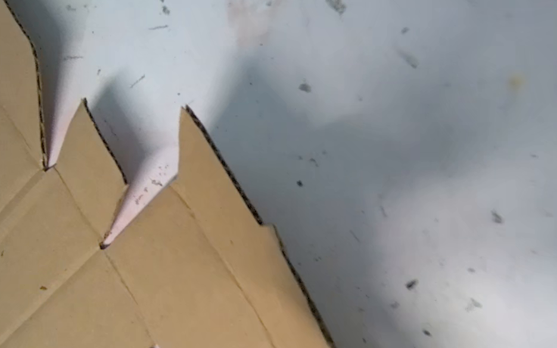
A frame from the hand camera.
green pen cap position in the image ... Not in frame.
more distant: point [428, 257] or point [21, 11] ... Point [21, 11].
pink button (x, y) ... Not found.
